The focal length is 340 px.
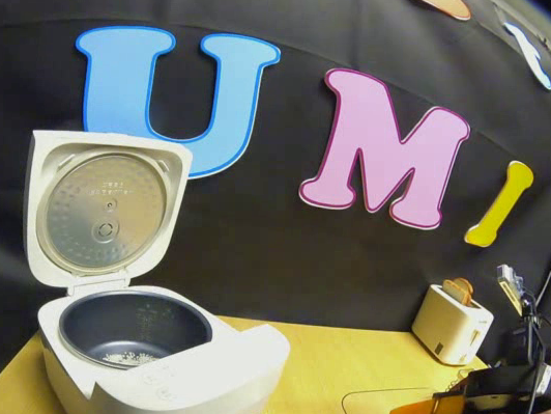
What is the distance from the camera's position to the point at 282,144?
1.940 ft

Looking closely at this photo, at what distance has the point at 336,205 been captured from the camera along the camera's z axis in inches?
25.86

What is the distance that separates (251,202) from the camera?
2.019ft

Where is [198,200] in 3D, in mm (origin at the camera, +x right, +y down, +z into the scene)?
(-137, -14, 588)

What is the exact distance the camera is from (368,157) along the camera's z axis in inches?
24.92

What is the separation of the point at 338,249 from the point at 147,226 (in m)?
0.396

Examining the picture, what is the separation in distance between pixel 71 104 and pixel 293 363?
2.258ft

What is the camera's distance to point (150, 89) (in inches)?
19.80

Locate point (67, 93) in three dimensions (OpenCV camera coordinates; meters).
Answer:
(-0.326, -0.244, 0.463)

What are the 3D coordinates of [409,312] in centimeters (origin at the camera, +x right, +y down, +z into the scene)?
(38.9, 29.4, 82.8)

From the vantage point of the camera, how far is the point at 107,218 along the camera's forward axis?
1.414 ft

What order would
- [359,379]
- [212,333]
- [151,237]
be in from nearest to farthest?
[212,333]
[151,237]
[359,379]

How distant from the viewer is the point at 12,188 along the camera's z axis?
18.80 inches

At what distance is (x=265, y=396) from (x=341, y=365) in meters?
0.359

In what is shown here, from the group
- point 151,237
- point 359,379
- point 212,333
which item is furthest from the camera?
point 359,379

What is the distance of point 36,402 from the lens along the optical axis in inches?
11.58

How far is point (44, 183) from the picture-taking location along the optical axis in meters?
0.338

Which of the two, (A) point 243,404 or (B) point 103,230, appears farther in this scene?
(B) point 103,230

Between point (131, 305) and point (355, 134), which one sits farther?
point (355, 134)

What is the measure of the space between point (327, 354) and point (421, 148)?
0.534 meters

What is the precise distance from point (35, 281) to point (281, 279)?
554 millimetres

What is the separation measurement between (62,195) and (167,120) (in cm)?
23.8

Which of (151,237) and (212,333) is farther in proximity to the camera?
(151,237)
